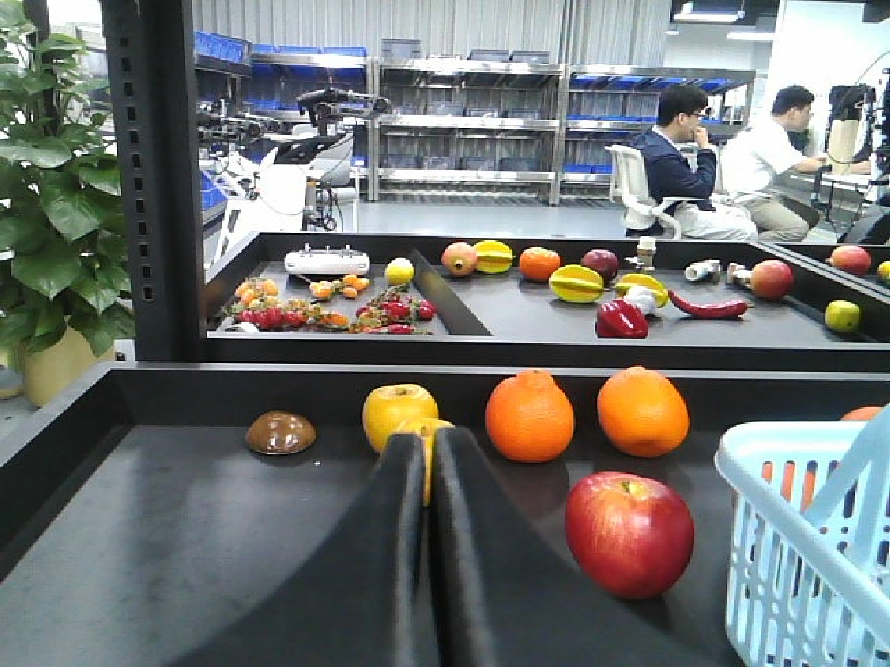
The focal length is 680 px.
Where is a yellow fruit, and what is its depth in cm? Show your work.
Location: (394, 403)
Endpoints: (363, 428), (427, 390)
Size in pixels = √((427 − 363)² + (428 − 390)²) = 74 px
Actual size ≈ 7.9 cm
Distance from the camera = focal length × actual size / size in pixels = 680 × 7.9 / 74 = 72.6 cm
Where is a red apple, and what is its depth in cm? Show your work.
Location: (629, 521)
Endpoints: (566, 534), (693, 534)
Size in pixels = 693 − 566 = 127 px
Actual size ≈ 9.5 cm
Distance from the camera = focal length × actual size / size in pixels = 680 × 9.5 / 127 = 50.9 cm
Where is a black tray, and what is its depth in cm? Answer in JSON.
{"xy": [159, 542], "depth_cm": 58.7}
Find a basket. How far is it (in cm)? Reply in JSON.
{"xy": [808, 589], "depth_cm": 38.7}
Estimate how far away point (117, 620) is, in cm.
49.7
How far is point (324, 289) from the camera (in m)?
1.317
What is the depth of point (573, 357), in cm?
92.5
